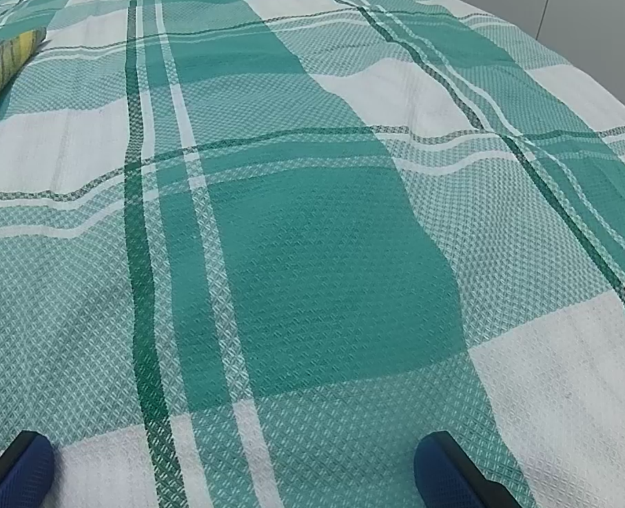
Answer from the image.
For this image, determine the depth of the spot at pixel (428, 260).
13.3 centimeters, roughly.
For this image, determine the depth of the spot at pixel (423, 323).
11.6 centimeters, roughly.
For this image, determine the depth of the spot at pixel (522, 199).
16.7 centimeters, roughly.
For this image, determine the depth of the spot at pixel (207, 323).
10.5 centimeters, roughly.
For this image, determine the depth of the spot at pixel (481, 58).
26.9 centimeters, roughly.
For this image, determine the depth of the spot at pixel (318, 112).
18.9 centimeters, roughly.
